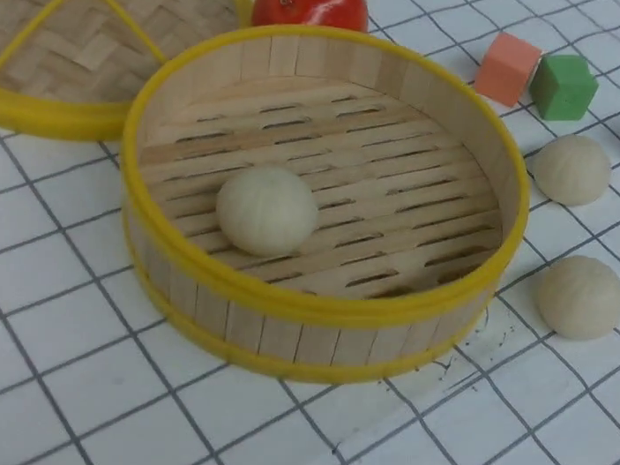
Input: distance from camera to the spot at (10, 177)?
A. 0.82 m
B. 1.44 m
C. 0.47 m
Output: C.
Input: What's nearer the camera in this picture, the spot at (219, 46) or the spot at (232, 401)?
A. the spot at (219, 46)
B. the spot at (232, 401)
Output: B.
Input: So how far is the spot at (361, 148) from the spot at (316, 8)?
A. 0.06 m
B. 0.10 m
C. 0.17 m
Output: B.
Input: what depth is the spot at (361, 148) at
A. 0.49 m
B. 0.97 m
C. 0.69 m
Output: A.
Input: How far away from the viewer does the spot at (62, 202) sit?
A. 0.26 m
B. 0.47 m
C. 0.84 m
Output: B.
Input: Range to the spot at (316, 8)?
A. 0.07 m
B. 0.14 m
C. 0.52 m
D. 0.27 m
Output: C.
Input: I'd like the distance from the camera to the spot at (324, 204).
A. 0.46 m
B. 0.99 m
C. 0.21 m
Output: A.
